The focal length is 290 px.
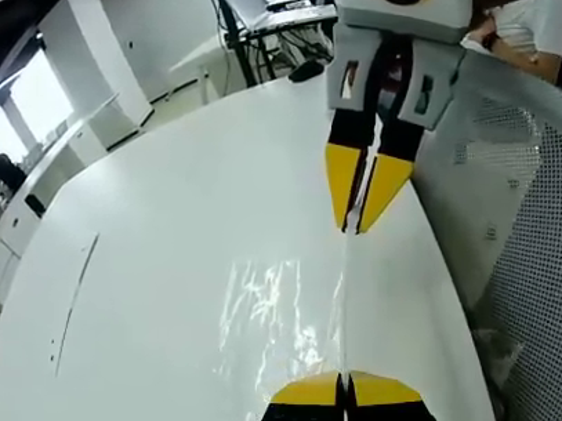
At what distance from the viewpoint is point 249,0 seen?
2.567 ft

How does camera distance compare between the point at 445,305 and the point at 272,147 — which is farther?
the point at 272,147

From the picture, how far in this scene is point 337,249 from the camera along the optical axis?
0.973ft

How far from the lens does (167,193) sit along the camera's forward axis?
514mm

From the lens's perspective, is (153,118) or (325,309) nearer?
(325,309)

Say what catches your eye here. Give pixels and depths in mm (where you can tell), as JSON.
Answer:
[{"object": "clear plastic zip bag", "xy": [283, 318]}, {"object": "white table", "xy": [153, 318], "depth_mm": 323}]

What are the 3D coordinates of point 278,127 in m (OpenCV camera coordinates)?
(-0.009, -0.153, 0.530)

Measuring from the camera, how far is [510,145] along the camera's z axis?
0.630 ft

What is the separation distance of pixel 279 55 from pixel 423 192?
7.034 ft

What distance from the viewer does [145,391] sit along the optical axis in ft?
0.839

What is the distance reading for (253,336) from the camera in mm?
262

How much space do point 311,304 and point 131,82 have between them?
445.2 cm

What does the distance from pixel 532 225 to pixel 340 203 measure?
0.163 meters

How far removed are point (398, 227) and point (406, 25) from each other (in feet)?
0.679

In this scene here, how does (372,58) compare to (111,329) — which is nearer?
(372,58)

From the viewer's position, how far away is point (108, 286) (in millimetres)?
402

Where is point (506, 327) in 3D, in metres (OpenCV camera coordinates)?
(0.186, 0.098, 0.177)

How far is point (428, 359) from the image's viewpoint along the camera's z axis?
0.187m
